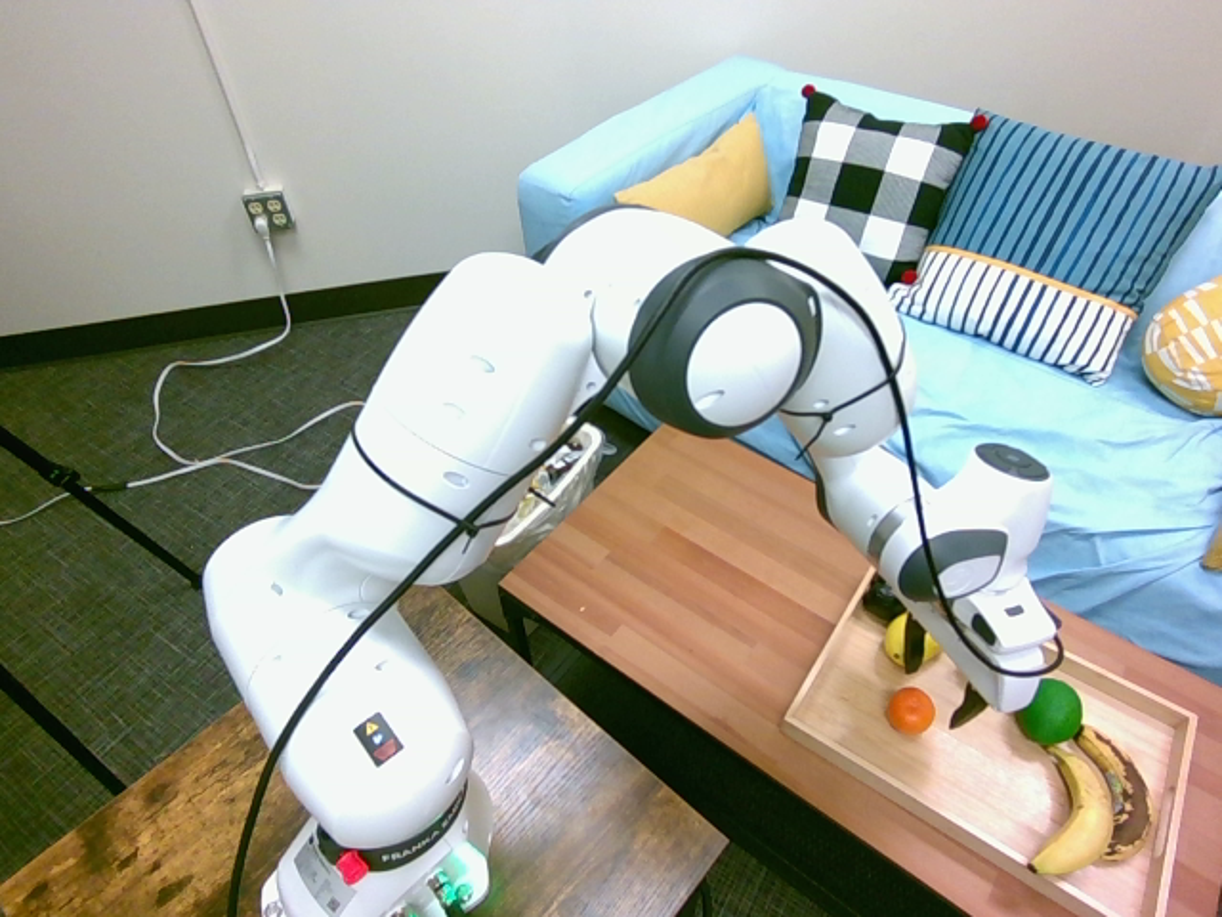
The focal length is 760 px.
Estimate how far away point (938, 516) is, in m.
0.677
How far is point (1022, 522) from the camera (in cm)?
69.6
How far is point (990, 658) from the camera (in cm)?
76.2
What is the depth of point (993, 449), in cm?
70.5
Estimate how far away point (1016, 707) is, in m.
0.750
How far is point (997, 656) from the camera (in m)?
0.734
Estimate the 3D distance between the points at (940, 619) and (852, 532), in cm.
19.0
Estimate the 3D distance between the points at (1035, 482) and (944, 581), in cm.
12.5
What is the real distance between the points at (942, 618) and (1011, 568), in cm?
12.1
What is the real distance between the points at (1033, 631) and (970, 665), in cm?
8.9
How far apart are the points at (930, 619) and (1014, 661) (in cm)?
12.5
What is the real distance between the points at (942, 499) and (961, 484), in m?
0.023
